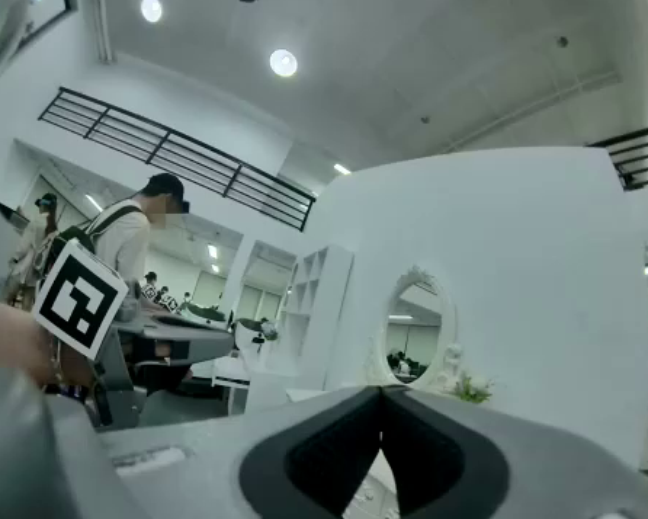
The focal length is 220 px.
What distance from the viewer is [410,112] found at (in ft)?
13.36

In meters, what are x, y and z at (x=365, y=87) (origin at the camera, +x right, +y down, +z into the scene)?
(0.657, -3.524, 3.857)

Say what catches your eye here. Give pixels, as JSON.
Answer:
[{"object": "mirror", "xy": [416, 329]}]

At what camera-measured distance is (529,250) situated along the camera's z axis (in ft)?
2.17

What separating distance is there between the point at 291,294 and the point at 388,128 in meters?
4.45

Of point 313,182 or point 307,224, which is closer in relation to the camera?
point 307,224

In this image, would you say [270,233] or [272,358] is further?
[270,233]

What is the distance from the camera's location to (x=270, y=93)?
4.24 m

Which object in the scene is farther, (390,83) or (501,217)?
(390,83)

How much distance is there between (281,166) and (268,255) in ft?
6.15

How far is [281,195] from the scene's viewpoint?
425.5 centimetres

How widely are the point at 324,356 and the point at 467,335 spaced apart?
1.18 m

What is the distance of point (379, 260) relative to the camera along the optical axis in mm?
1610

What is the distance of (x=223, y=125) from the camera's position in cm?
418.1

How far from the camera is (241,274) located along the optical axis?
137.81 inches

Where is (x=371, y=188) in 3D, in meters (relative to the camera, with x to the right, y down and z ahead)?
(0.491, -0.784, 2.308)

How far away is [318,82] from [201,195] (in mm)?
3119

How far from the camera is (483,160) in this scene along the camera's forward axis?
3.544 feet
